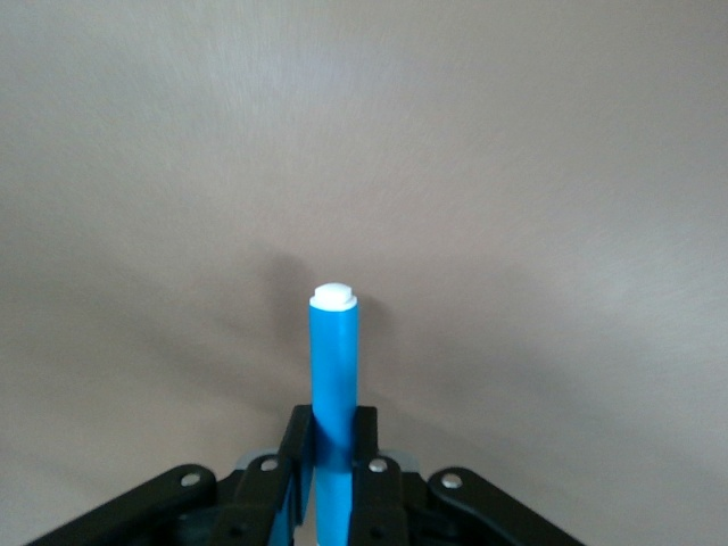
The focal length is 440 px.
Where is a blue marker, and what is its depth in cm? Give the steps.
Position in the image: (332, 307)
Endpoints: (314, 414), (353, 414)
Apparent size = 353 - 314 = 39 px
Real size: about 1.2 cm
Distance = focal length * real size / apparent size = 440 * 1.2 / 39 = 13.5 cm
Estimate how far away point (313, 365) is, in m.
0.139
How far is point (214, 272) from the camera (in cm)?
17.3
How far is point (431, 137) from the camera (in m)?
0.162
